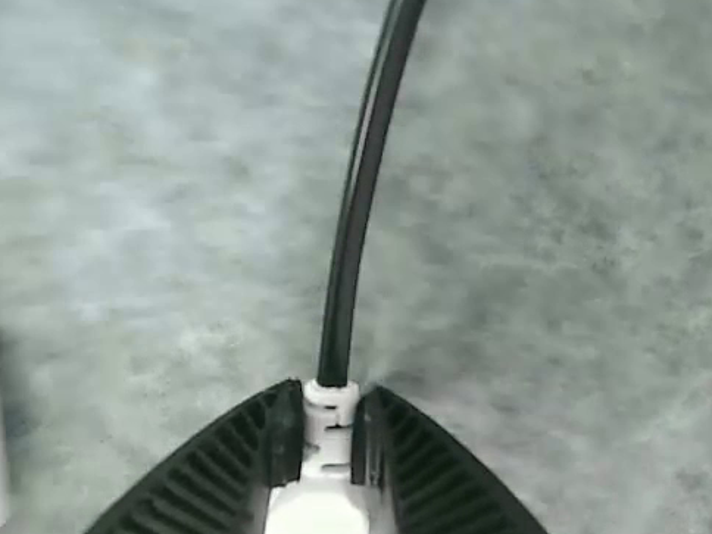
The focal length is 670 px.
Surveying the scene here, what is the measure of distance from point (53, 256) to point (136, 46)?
0.047 m

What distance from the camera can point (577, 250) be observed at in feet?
0.433

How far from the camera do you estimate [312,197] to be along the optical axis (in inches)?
5.20

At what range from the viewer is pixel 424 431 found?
0.113 meters

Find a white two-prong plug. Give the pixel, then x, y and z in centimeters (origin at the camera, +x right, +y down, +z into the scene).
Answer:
[315,527], at (-0.8, 5.2, 13.2)

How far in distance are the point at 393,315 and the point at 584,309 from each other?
0.127 ft

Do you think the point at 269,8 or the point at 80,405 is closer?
the point at 269,8

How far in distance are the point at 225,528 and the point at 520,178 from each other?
0.267ft

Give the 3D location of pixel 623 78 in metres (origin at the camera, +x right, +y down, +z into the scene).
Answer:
(0.048, -0.034, 0.122)

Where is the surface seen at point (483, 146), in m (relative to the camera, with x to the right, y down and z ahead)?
(0.024, -0.023, 0.127)

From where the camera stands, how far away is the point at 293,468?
11.8 centimetres

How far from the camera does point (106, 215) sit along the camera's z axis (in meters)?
0.136

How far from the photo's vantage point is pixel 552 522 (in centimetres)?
15.3

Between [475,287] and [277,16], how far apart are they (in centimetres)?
6.4

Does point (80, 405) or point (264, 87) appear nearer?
point (264, 87)

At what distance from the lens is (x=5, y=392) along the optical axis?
0.494 feet

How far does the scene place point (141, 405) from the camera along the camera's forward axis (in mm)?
149
